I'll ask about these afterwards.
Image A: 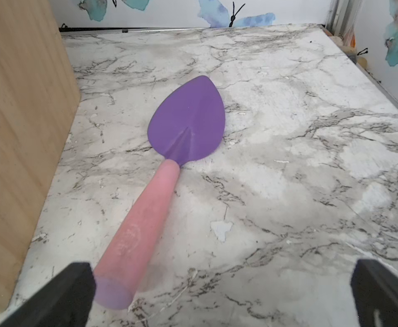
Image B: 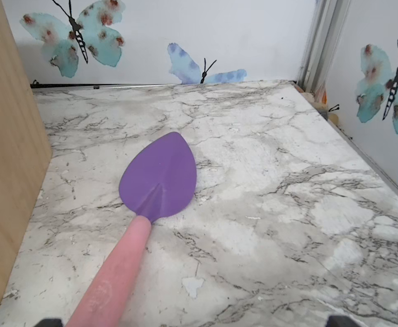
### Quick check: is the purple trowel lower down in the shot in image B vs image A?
yes

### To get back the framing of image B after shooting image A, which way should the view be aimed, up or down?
up

